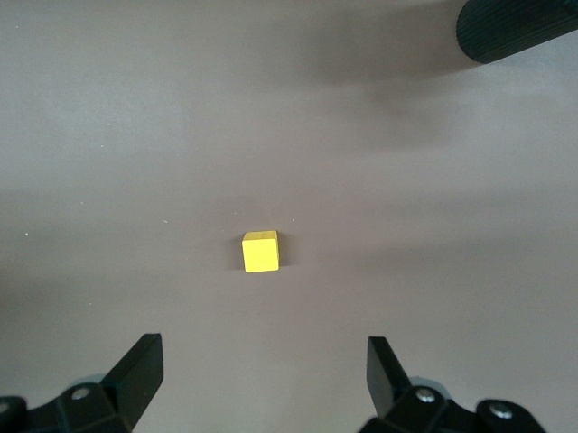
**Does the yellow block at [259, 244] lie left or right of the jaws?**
left

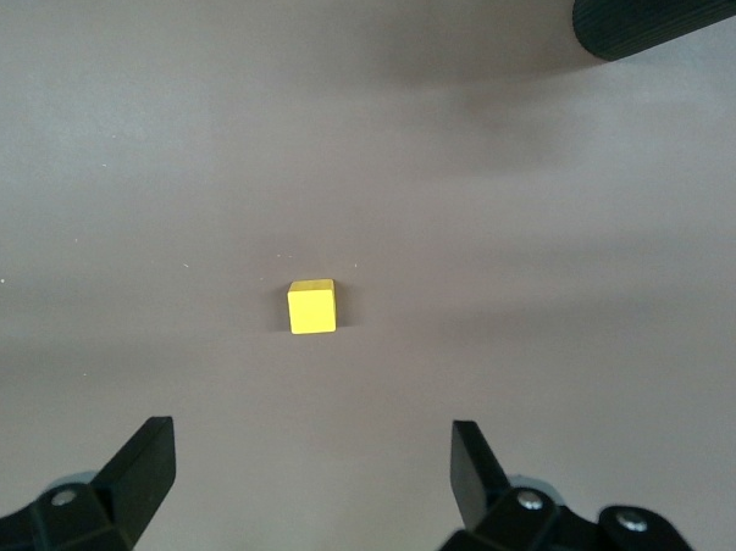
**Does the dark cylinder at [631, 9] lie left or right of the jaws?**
right

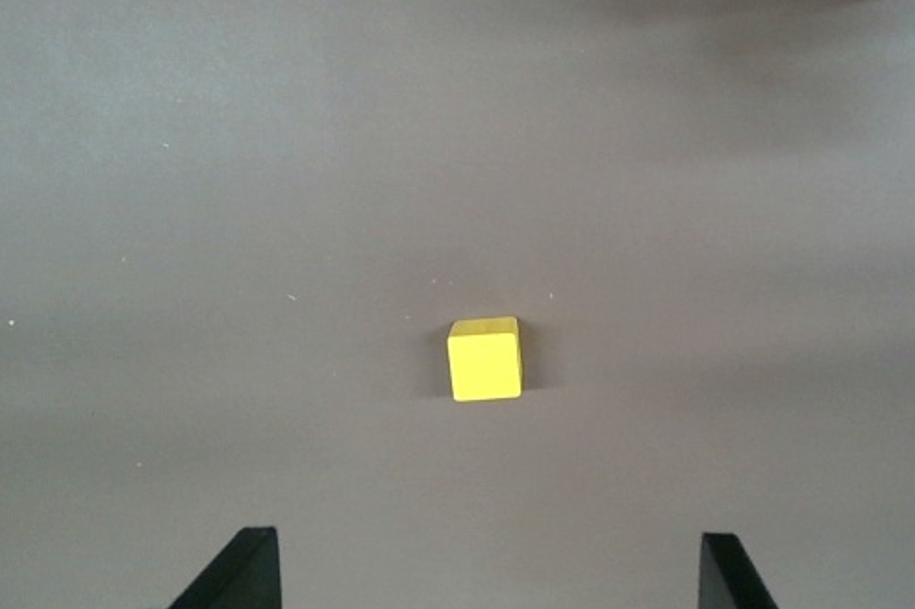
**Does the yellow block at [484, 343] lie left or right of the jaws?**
left

